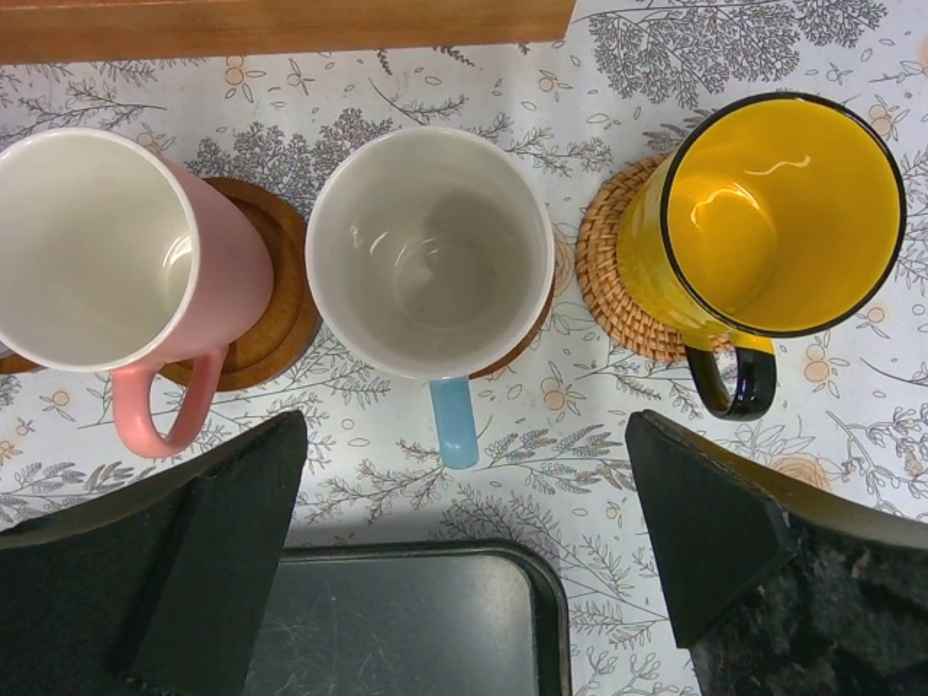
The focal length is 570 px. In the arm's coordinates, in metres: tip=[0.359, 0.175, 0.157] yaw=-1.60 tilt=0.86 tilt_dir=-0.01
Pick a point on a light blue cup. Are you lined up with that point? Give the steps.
Light blue cup: pixel (429, 242)
Where the gripper would land if lowered vertically: (471, 406)
Error right in the image ≈ -0.023 m
Error up in the image ≈ 0.073 m
Image right, in the arm's axes = (cos(yaw), sin(yaw)) = (cos(-1.60), sin(-1.60)) = (-0.029, -1.000)
Image up, in the arm's axes = (-sin(yaw), cos(yaw)) = (1.000, -0.029)
Move = error right × image right + error up × image up = -0.023 × (-0.029, -1.000) + 0.073 × (1.000, -0.029) = (0.074, 0.021) m
Goal = tip + move = (0.359, 0.175) + (0.074, 0.021) = (0.433, 0.196) m
Distance to move = √(0.074² + 0.021²) = 0.077 m
Lined up (within 0.02 m)? 0.077 ≥ 0.02, so no
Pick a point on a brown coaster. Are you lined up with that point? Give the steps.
Brown coaster: pixel (627, 322)
Where the gripper would land if lowered vertically: (471, 406)
Error right in the image ≈ 0.077 m
Error up in the image ≈ 0.033 m
Image right, in the arm's axes = (cos(yaw), sin(yaw)) = (cos(-1.60), sin(-1.60)) = (-0.029, -1.000)
Image up, in the arm's axes = (-sin(yaw), cos(yaw)) = (1.000, -0.029)
Move = error right × image right + error up × image up = 0.077 × (-0.029, -1.000) + 0.033 × (1.000, -0.029) = (0.031, -0.078) m
Goal = tip + move = (0.359, 0.175) + (0.031, -0.078) = (0.390, 0.097) m
Distance to move = √(0.031² + (-0.078)²) = 0.084 m
Lined up (within 0.02 m)? 0.084 ≥ 0.02, so no
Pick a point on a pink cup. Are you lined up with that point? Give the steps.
Pink cup: pixel (137, 271)
Where the gripper would land if lowered vertically: (471, 406)
Error right in the image ≈ -0.155 m
Error up in the image ≈ 0.056 m
Image right, in the arm's axes = (cos(yaw), sin(yaw)) = (cos(-1.60), sin(-1.60)) = (-0.029, -1.000)
Image up, in the arm's axes = (-sin(yaw), cos(yaw)) = (1.000, -0.029)
Move = error right × image right + error up × image up = -0.155 × (-0.029, -1.000) + 0.056 × (1.000, -0.029) = (0.060, 0.153) m
Goal = tip + move = (0.359, 0.175) + (0.060, 0.153) = (0.419, 0.328) m
Distance to move = √(0.060² + 0.153²) = 0.164 m
Lined up (within 0.02 m)? 0.164 ≥ 0.02, so no
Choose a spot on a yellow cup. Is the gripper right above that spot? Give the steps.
Yellow cup: pixel (761, 232)
Where the gripper would land if lowered vertically: (471, 406)
Error right in the image ≈ 0.141 m
Error up in the image ≈ 0.077 m
Image right, in the arm's axes = (cos(yaw), sin(yaw)) = (cos(-1.60), sin(-1.60)) = (-0.029, -1.000)
Image up, in the arm's axes = (-sin(yaw), cos(yaw)) = (1.000, -0.029)
Move = error right × image right + error up × image up = 0.141 × (-0.029, -1.000) + 0.077 × (1.000, -0.029) = (0.073, -0.143) m
Goal = tip + move = (0.359, 0.175) + (0.073, -0.143) = (0.432, 0.032) m
Distance to move = √(0.073² + (-0.143)²) = 0.161 m
Lined up (within 0.02 m)? 0.161 ≥ 0.02, so no
